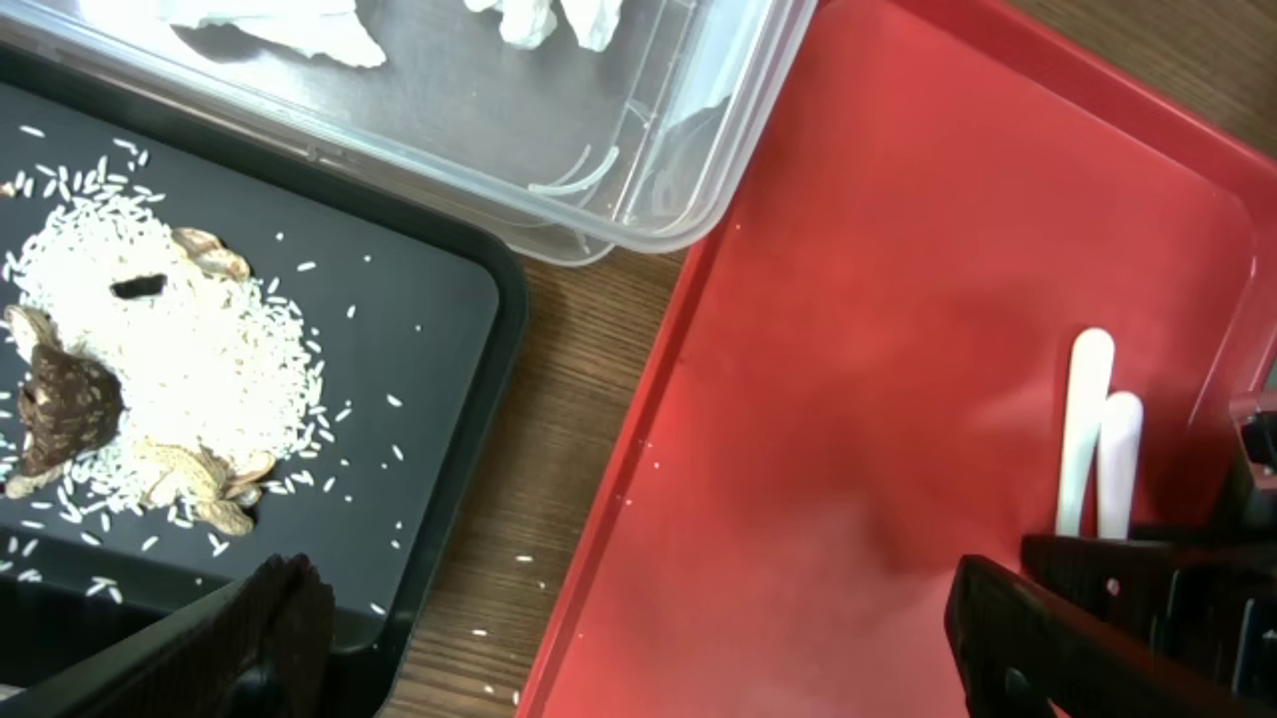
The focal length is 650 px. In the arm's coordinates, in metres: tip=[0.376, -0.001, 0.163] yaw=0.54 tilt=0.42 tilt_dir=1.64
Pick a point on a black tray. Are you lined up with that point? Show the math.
Black tray: pixel (441, 278)
Going straight down, the gripper lands at: (553, 408)
Offset right in the image ~ -0.044 m
Offset up in the image ~ 0.052 m
Image right, in the arm's axes = (cos(yaw), sin(yaw)) = (cos(0.54), sin(0.54)) = (0.858, 0.514)
Image up, in the arm's axes = (-sin(yaw), cos(yaw)) = (-0.514, 0.858)
Move = offset right * image right + offset up * image up = -0.044 * (0.858, 0.514) + 0.052 * (-0.514, 0.858) = (-0.064, 0.022) m
New position = tip + move = (0.376, -0.001) + (-0.064, 0.022) = (0.312, 0.021) m
Distance to move = sqrt((-0.064)**2 + 0.022**2) = 0.068 m
Lined up (within 0.02 m)? 0.068 >= 0.02, so no
